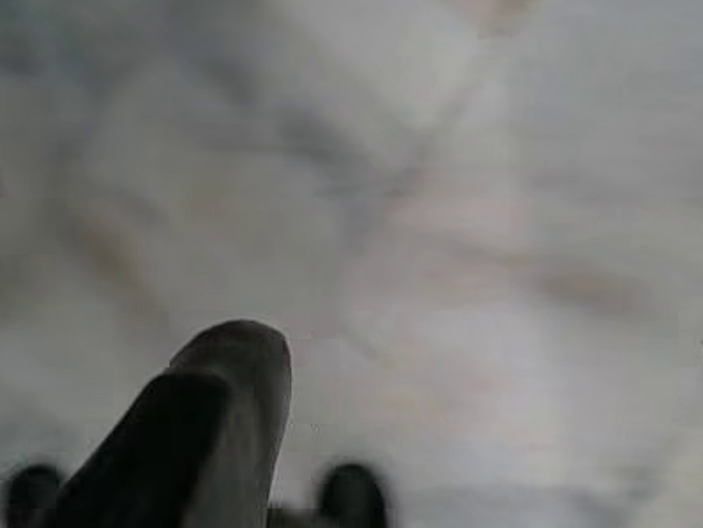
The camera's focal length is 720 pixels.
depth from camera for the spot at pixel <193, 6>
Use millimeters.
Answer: That's 798 mm.
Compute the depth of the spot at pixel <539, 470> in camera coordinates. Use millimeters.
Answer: Roughly 582 mm.
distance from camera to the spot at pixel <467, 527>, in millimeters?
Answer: Roughly 585 mm from the viewpoint.
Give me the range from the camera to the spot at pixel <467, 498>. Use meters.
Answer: The depth is 0.585 m.
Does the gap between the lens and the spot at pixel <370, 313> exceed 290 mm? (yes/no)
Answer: yes
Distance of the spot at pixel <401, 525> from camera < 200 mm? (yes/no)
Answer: no
